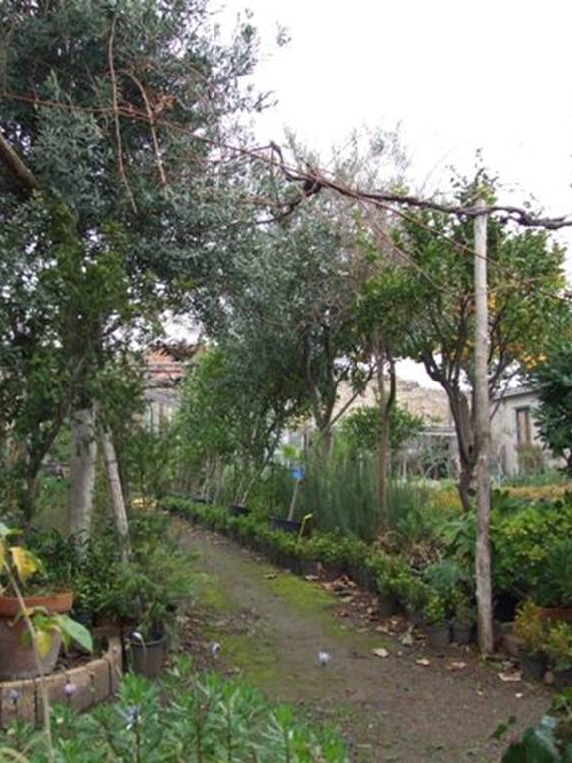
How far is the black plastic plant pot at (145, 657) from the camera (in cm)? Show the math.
Edge pixels: (149, 640), (149, 677)
Physical size ≈ 20.5 cm
Apparent size = 677 − 640 = 37 px
Focal length ≈ 790 px
Distance = focal length × physical size / apparent size = 790 × 20.5 / 37 = 437.7 cm
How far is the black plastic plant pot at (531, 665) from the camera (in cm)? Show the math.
Edge pixels: (533, 651), (533, 681)
Physical size ≈ 16.6 cm
Apparent size = 681 − 651 = 30 px
Distance = focal length × physical size / apparent size = 790 × 16.6 / 30 = 437.1 cm
